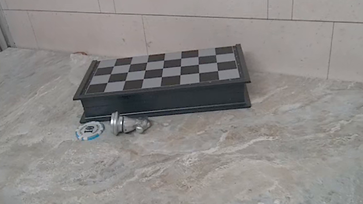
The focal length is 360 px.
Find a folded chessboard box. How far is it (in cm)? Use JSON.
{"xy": [161, 85], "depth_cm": 51.2}
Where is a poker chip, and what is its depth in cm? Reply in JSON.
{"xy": [89, 130], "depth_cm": 50.9}
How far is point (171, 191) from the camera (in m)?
0.395
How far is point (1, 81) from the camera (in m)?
0.697
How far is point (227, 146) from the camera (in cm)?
44.6
